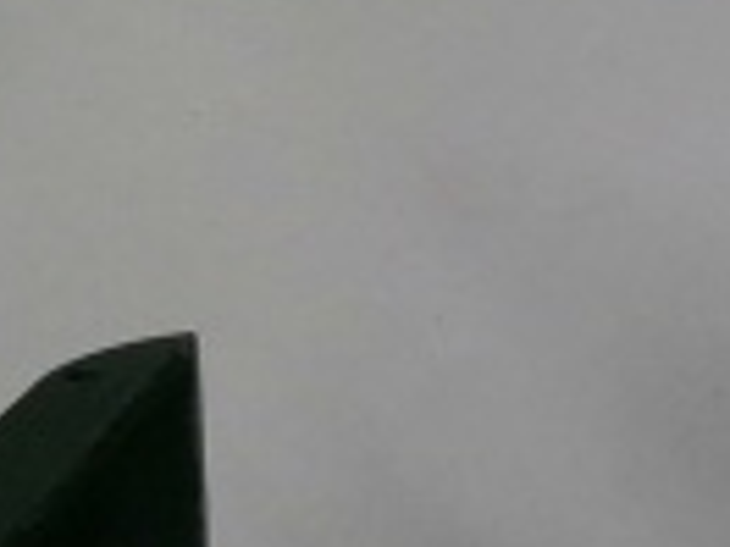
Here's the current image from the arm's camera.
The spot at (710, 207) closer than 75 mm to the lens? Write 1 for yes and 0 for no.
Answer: 0
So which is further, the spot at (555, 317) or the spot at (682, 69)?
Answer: spot at (682, 69)
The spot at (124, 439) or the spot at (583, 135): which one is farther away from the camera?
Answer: spot at (583, 135)
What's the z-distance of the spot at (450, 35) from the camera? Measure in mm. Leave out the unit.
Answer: 209
